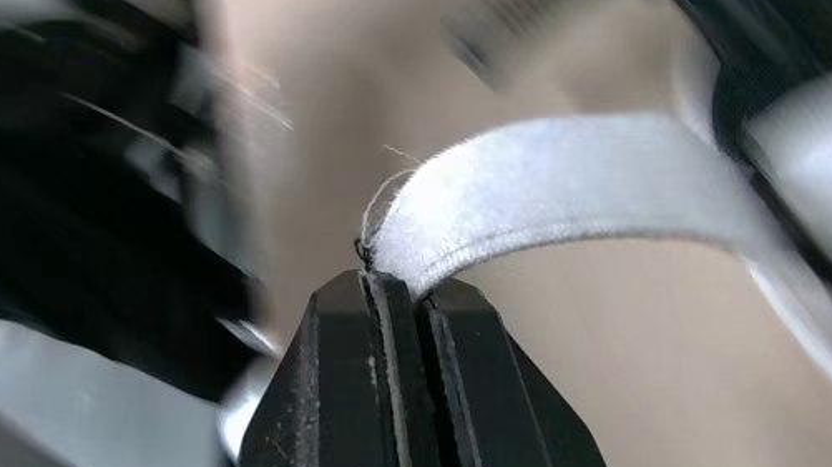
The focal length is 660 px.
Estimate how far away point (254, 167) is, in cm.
28.2
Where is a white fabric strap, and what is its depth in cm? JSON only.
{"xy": [542, 181], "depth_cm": 7.8}
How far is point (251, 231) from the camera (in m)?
0.263
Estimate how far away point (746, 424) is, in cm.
12.8
